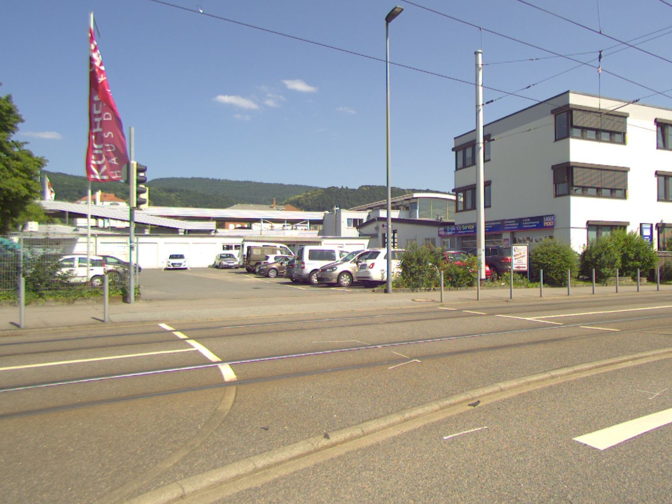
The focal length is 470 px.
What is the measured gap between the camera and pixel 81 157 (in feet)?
43.4

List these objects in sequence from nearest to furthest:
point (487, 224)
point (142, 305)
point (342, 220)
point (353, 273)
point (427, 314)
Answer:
point (427, 314)
point (142, 305)
point (353, 273)
point (487, 224)
point (342, 220)

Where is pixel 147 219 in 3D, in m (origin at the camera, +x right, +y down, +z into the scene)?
(-26.78, -4.56, 69.63)

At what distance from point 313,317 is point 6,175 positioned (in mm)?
23628

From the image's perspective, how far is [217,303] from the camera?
40.5 ft

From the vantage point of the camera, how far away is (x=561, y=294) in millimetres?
15793

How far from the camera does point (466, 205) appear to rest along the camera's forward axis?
38147 mm

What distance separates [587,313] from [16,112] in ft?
95.2

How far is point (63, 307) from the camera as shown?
37.0 ft

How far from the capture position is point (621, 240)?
24780mm

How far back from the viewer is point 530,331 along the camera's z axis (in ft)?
26.9

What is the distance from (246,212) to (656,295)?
6875cm

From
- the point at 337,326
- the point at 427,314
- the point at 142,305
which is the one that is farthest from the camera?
the point at 142,305

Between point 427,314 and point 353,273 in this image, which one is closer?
point 427,314

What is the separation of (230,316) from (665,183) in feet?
121

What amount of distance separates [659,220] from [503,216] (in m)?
10.3

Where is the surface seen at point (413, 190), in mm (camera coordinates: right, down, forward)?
(12138, -9135, 72664)

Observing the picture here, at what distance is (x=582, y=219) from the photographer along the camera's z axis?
2849cm

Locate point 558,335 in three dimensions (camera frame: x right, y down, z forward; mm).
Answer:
(3802, 1363, 7810)

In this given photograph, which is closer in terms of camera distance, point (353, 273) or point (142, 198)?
point (142, 198)

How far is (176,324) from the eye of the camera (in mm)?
9515

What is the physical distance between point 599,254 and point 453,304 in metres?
13.1

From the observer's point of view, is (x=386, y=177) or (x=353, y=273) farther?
(x=353, y=273)
